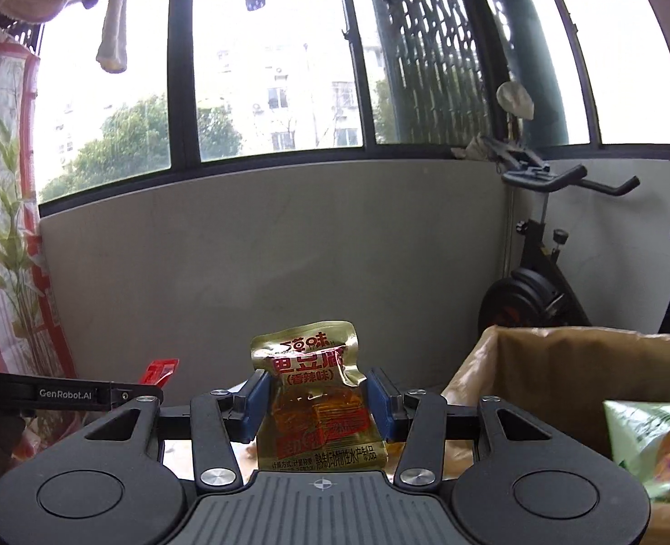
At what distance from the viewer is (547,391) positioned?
0.863 feet

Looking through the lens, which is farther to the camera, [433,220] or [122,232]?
[433,220]

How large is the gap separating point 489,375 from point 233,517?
0.27m

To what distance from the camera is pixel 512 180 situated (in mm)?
817

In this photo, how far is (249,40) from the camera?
3.813ft

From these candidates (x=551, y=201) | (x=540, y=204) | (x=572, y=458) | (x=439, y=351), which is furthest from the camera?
(x=439, y=351)

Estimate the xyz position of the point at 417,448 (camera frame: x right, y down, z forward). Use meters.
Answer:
(0.018, 0.038, 0.066)

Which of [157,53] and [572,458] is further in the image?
[157,53]

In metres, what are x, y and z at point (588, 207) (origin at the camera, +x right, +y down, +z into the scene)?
(0.954, -0.265, 0.999)

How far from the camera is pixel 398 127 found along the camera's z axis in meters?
1.44

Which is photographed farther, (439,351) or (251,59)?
(439,351)

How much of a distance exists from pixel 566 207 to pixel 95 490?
147.8 cm

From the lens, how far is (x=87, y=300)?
1.01 meters

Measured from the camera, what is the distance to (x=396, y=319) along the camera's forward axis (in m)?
1.34

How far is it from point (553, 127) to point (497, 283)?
0.81 metres

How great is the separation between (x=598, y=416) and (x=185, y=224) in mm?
1175

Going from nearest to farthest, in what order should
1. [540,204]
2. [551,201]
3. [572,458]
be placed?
[572,458] → [540,204] → [551,201]

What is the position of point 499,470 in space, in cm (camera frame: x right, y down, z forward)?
(3.4, 3.9, 5.4)

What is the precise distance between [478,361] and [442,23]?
6.347ft

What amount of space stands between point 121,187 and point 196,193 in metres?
0.36

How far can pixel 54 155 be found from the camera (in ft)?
3.31

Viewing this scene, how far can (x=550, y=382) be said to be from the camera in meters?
0.26

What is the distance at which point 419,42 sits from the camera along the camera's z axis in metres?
1.42
